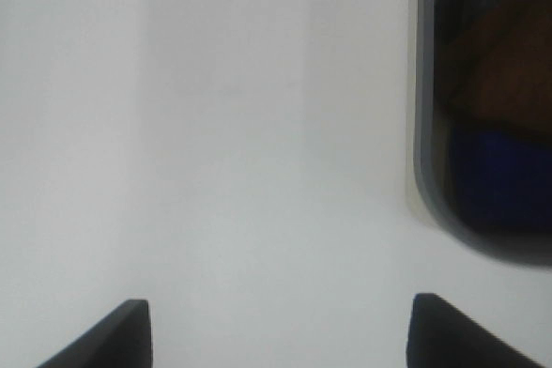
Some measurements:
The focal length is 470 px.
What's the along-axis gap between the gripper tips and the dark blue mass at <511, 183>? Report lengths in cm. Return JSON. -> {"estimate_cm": 24.6}
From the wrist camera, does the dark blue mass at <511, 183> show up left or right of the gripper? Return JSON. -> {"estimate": "right"}
